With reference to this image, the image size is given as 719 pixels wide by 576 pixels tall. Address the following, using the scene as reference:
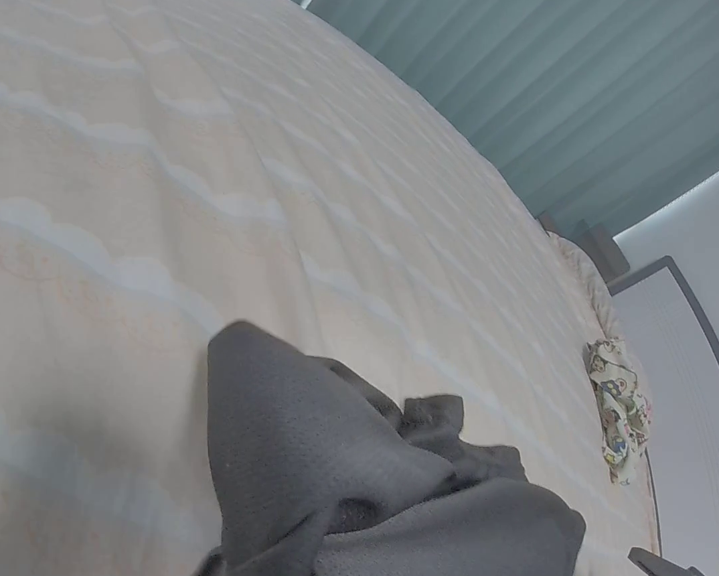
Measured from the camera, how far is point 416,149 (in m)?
0.563

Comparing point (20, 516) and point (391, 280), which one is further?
point (391, 280)

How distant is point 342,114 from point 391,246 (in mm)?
221

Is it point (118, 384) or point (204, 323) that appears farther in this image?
point (204, 323)

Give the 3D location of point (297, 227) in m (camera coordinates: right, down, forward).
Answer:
(-0.036, -0.037, 0.211)

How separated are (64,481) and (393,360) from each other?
175mm

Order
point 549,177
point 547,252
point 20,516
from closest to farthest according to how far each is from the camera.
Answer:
1. point 20,516
2. point 547,252
3. point 549,177

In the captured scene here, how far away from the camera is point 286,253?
0.610ft

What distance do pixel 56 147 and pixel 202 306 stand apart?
0.362ft

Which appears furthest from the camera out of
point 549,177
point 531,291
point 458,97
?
point 549,177

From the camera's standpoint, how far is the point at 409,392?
7.92 inches

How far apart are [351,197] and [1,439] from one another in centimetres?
27.4

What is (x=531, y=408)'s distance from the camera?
1.141ft

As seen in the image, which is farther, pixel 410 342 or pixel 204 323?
pixel 410 342

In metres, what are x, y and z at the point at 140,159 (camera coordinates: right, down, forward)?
(-0.105, -0.072, 0.153)

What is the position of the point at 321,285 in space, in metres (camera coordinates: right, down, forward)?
(-0.021, -0.002, 0.195)

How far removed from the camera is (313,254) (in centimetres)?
20.7

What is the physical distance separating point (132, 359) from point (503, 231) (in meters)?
0.713

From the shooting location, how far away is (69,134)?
13.3cm

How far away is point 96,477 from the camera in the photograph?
0.071 meters

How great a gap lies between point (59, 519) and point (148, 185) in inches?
5.81

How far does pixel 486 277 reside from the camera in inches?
17.36

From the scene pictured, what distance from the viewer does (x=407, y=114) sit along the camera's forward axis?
2.331 ft
